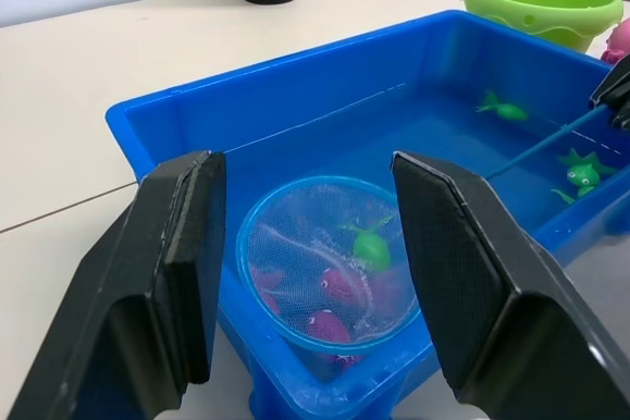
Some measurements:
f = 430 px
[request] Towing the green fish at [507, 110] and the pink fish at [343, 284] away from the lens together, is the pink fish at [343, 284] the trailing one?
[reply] yes
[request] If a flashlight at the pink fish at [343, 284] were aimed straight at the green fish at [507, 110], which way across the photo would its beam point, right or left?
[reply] right
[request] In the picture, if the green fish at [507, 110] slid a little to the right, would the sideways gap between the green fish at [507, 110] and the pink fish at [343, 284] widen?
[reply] yes
